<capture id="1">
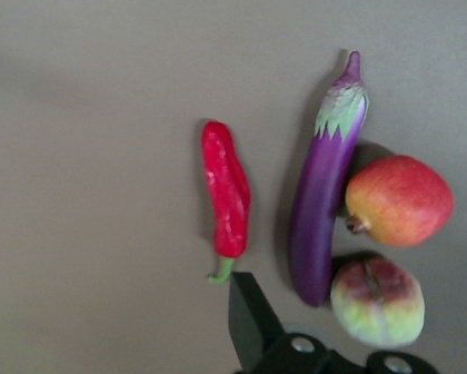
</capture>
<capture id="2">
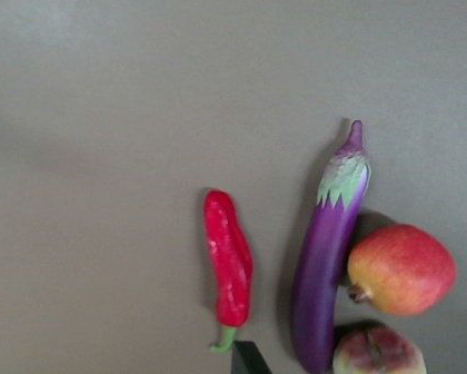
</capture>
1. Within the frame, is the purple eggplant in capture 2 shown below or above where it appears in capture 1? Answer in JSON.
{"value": "below"}
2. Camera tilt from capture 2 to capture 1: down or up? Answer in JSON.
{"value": "down"}
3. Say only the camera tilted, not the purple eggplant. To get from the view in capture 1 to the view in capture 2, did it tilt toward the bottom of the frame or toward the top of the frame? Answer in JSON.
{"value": "toward the top of the frame"}
